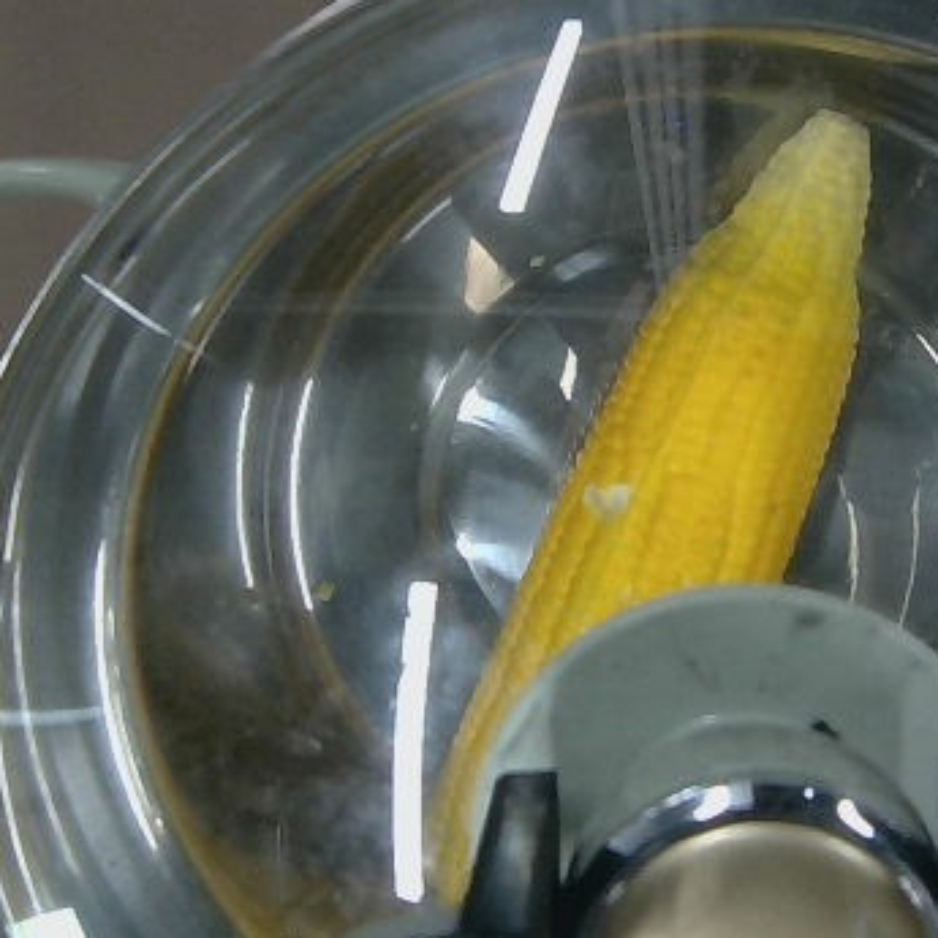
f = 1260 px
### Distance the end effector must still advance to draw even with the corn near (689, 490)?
Along the tool axis, the corn near (689, 490) sits beyond the tool tip by 8.1 centimetres.

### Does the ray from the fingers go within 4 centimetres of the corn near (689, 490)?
Yep

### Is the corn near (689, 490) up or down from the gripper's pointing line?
To aim directly at the corn near (689, 490), the end effector must shift, in its own frame, up.

